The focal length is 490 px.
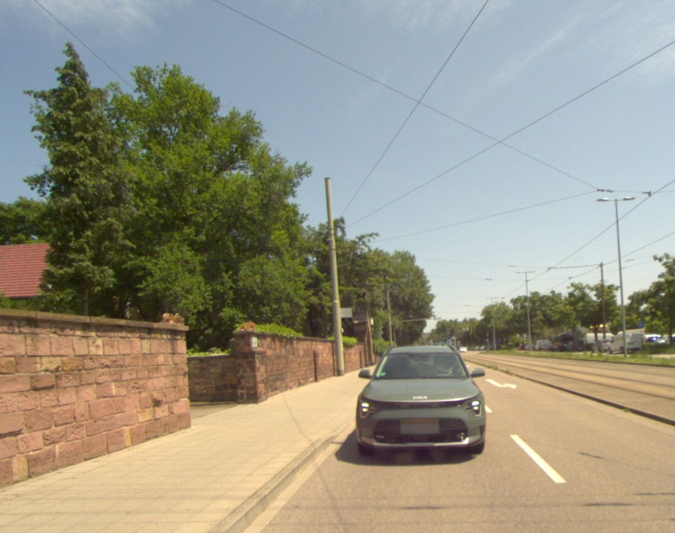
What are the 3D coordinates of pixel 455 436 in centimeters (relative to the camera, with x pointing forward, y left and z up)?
(599, -155, -218)

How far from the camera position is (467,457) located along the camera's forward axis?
573 cm

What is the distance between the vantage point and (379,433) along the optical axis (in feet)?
19.6

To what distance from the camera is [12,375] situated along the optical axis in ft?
20.0

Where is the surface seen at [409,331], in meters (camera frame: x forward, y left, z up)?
(77.41, -11.89, -10.27)

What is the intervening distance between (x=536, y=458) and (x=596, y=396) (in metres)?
7.98

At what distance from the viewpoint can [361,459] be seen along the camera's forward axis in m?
6.51

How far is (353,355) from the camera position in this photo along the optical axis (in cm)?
3223

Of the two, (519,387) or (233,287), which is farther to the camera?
(233,287)

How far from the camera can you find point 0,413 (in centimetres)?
586

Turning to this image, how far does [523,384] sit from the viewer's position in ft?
60.9

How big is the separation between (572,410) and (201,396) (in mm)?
10362

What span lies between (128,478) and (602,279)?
204ft

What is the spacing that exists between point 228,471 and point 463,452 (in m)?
3.05

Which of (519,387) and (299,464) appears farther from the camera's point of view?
(519,387)

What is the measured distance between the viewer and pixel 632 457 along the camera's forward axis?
6135mm

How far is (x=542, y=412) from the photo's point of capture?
1080 cm

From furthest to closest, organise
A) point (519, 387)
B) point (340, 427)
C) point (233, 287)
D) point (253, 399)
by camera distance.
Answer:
point (233, 287) > point (519, 387) > point (253, 399) > point (340, 427)

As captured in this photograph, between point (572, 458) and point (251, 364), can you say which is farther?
point (251, 364)

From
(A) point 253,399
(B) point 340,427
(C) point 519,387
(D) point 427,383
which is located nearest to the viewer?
(D) point 427,383

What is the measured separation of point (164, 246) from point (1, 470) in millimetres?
25395

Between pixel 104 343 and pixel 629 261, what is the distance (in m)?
25.9

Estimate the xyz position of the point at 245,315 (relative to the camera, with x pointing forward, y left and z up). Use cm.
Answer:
(3210, 540, -322)
